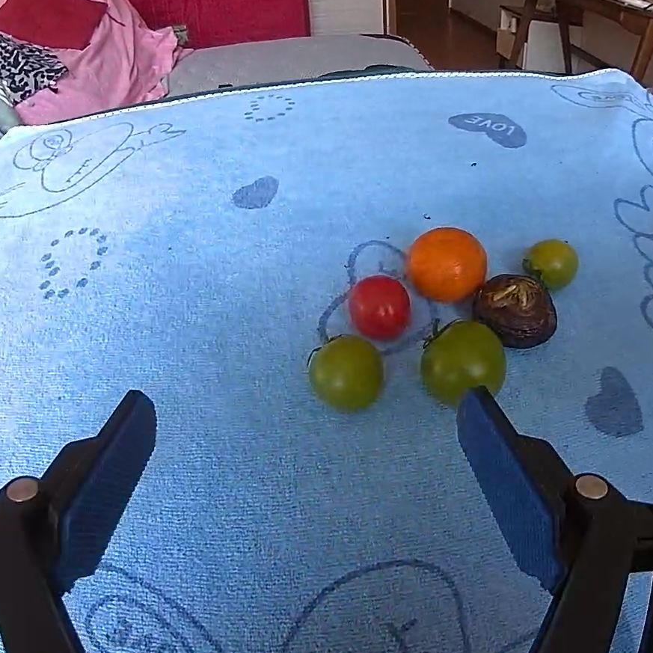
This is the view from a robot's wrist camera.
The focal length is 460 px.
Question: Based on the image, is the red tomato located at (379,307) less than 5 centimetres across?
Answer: yep

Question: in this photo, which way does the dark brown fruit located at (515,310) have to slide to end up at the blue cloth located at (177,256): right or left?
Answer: left

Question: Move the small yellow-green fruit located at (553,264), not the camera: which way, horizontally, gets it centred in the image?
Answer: left

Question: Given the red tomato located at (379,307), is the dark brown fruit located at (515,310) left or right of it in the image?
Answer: right

